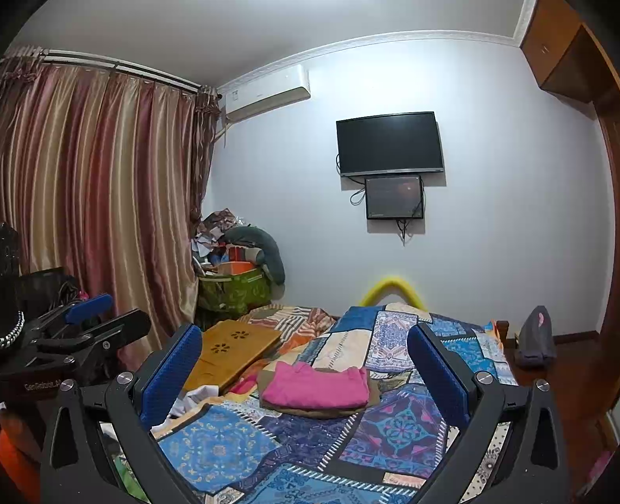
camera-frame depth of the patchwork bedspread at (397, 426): 39.2 cm
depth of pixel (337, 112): 170.6 cm
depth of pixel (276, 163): 199.2 cm
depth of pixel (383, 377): 64.8 cm
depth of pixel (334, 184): 180.6 cm
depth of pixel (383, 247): 171.4 cm
